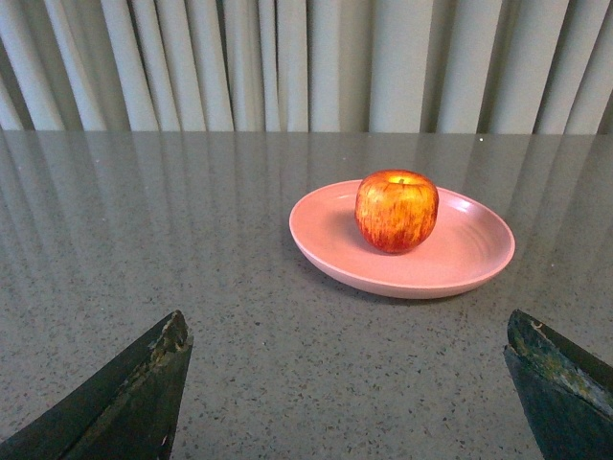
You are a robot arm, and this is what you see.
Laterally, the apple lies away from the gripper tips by 6.3 centimetres to the right.
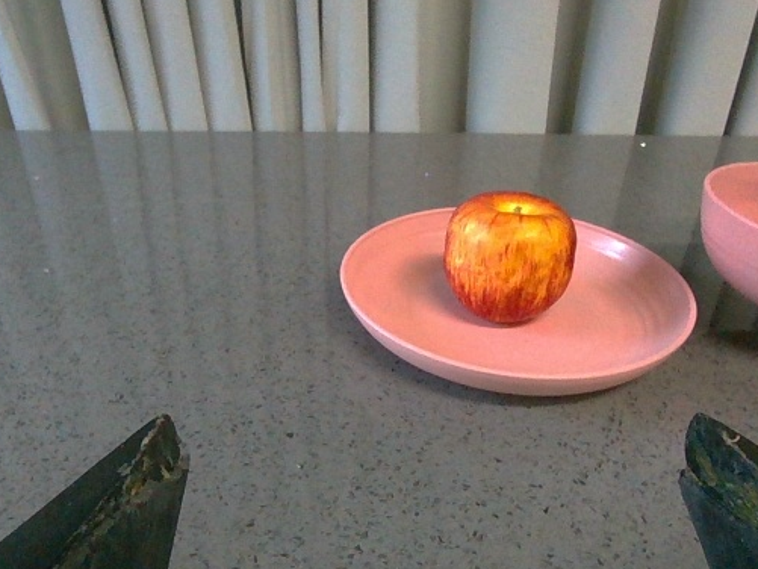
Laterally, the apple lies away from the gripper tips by 6.3 centimetres to the right.
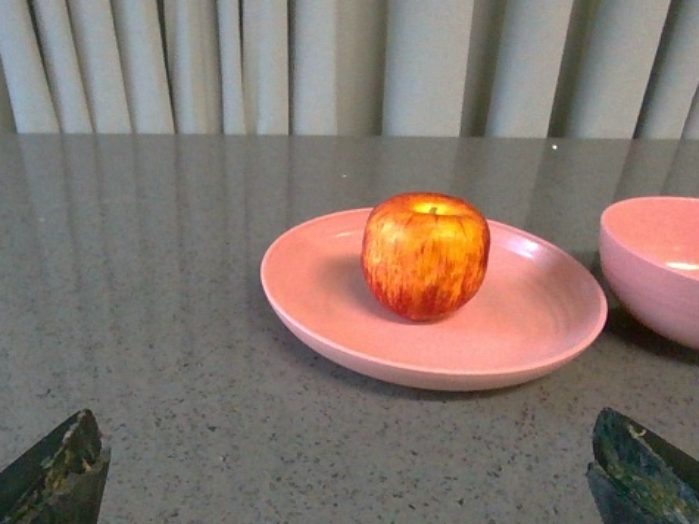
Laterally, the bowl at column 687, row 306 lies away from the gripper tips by 19.1 centimetres to the right.
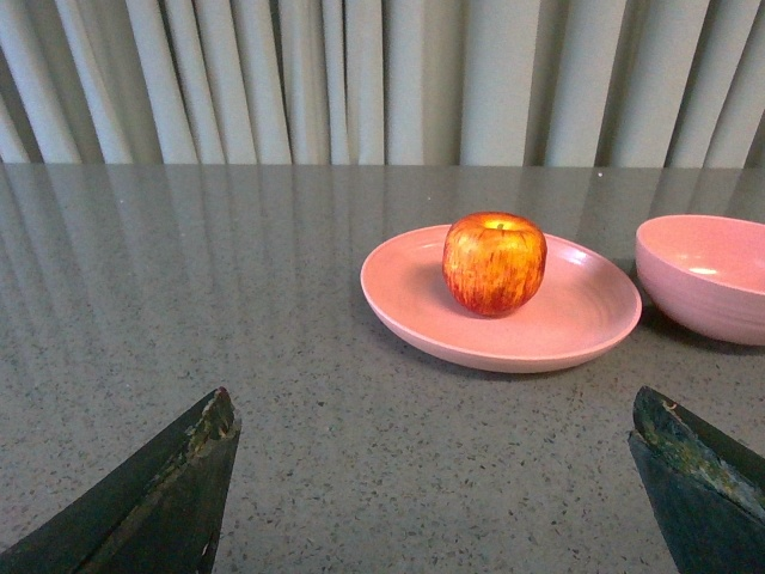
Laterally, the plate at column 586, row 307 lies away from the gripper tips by 14.1 centimetres to the right.
